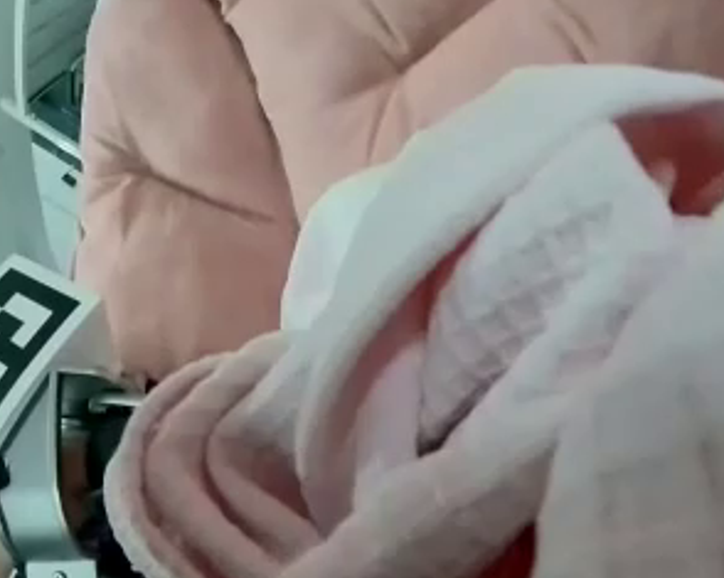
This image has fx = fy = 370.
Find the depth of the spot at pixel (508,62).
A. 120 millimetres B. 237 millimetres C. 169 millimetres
C
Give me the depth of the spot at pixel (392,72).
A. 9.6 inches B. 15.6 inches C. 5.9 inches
A
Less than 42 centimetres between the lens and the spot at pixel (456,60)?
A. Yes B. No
A
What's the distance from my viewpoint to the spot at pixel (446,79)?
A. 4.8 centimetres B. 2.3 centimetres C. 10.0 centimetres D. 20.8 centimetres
D
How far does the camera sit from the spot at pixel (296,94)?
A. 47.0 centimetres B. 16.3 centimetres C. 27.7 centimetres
C
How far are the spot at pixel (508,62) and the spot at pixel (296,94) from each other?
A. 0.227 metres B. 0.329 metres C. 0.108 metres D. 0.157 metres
D
